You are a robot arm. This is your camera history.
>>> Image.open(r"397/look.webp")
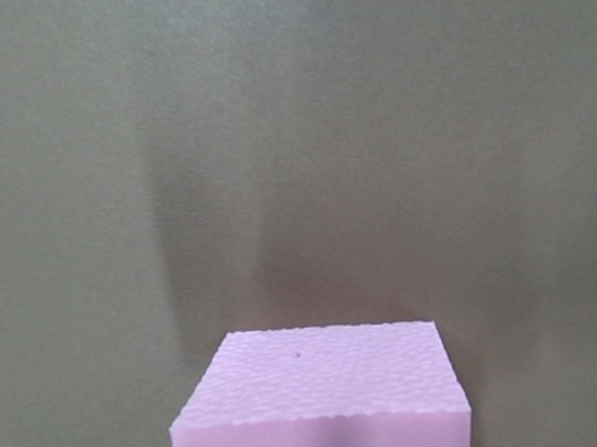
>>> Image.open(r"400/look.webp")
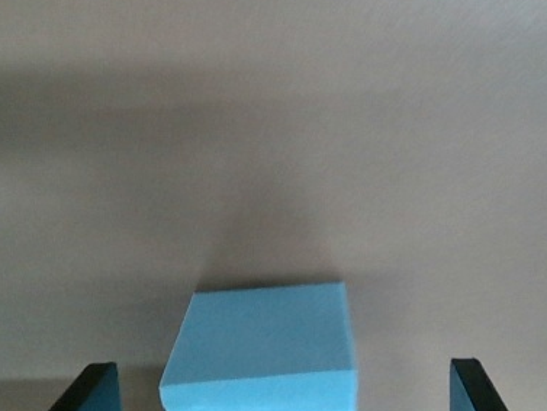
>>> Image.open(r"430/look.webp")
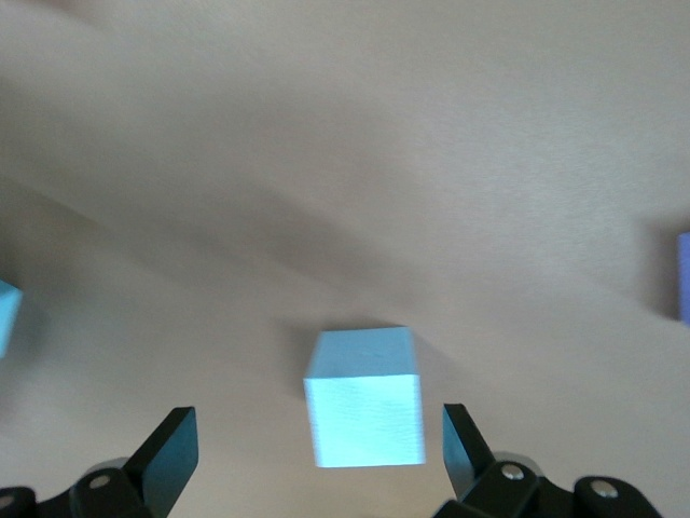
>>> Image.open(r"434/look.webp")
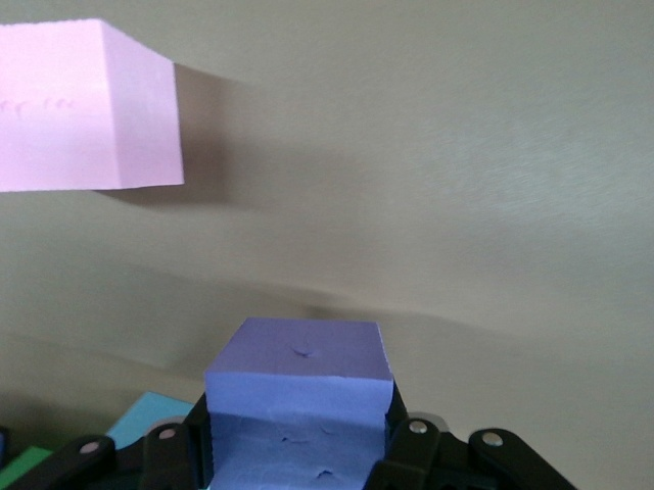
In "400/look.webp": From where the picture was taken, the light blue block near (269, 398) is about 16 cm away.
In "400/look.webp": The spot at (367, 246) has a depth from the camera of 22 cm.
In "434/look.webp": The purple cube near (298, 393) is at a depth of 12 cm.
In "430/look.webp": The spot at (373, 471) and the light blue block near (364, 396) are 11 cm apart.
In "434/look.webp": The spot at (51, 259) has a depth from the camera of 23 cm.
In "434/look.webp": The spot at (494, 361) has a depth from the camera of 22 cm.
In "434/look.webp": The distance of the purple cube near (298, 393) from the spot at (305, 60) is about 16 cm.
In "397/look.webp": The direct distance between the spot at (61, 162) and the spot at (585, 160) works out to 14 cm.
